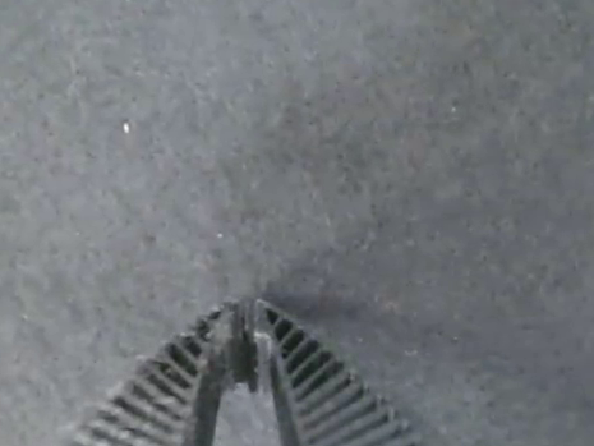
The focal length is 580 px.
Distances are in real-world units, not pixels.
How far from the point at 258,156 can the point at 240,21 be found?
0.029 meters

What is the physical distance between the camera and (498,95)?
12.1 centimetres

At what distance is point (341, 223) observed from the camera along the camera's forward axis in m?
0.126

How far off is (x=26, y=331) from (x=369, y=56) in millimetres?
100

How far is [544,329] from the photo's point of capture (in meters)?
0.125

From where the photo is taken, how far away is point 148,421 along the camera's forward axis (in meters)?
0.089

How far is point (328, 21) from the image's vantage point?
12.3 cm

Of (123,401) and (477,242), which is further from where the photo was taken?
(477,242)

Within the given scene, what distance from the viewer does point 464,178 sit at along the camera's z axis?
0.123 meters

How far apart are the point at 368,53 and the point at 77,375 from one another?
98mm

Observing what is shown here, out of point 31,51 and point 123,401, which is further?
point 31,51

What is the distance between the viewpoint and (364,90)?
124mm

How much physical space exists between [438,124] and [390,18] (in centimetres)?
2.4

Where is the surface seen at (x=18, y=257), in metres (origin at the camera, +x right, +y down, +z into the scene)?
(-0.065, 0.008, 0.135)

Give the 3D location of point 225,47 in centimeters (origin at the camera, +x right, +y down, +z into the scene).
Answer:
(-1.5, -3.7, 12.6)

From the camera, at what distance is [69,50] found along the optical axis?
12.9cm

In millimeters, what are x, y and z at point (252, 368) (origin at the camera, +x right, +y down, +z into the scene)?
(-9, 30, 119)

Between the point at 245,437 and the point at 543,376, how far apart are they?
0.221 ft

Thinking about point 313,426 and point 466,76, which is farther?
point 466,76

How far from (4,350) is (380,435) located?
9.6 centimetres

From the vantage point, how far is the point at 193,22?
0.126 metres
